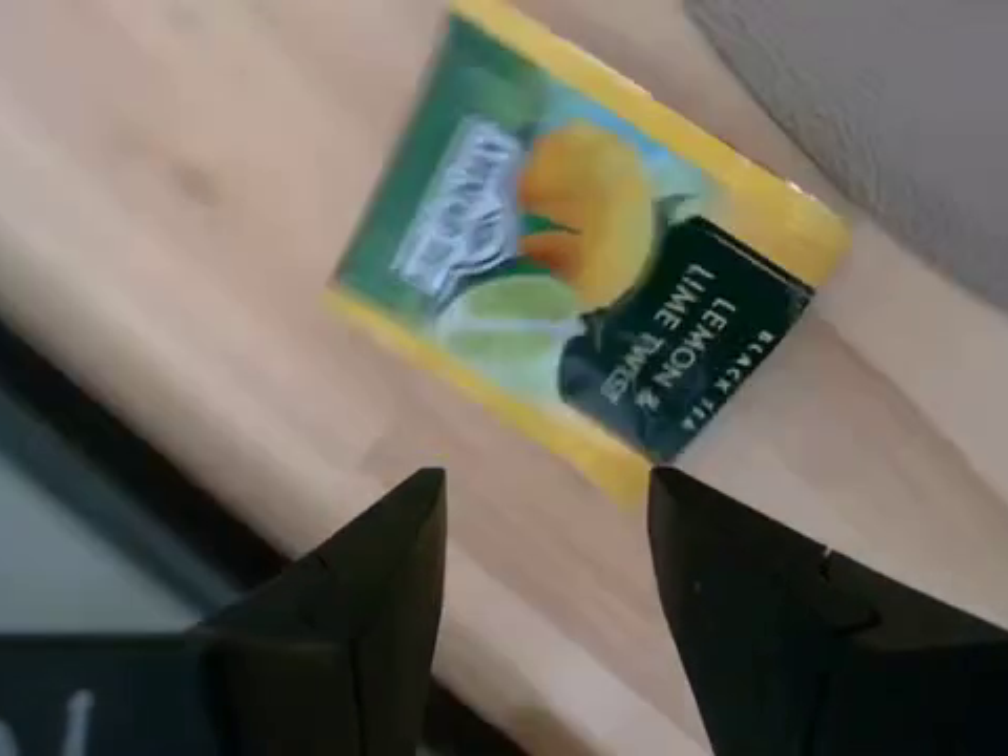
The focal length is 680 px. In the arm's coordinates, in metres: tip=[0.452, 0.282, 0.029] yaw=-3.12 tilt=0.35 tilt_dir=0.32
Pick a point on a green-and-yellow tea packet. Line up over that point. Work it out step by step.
Green-and-yellow tea packet: at (578, 316)
Where the gripper would land: (590, 419)
Error right in the image ~ -0.003 m
Error up in the image ~ 0.022 m
Image right, in the arm's axes = (cos(yaw), sin(yaw)) = (cos(-3.12), sin(-3.12)) = (-1.000, -0.022)
Image up, in the arm's axes = (-sin(yaw), cos(yaw)) = (0.022, -1.000)
Move = error right * image right + error up * image up = -0.003 * (-1.000, -0.022) + 0.022 * (0.022, -1.000) = (0.003, -0.022) m
Goal = tip + move = (0.452, 0.282) + (0.003, -0.022) = (0.455, 0.260) m
Length of the move = sqrt(0.003**2 + (-0.022)**2) = 0.022 m
Lined up to begin with (within 0.02 m)? 0.022 >= 0.02, so no
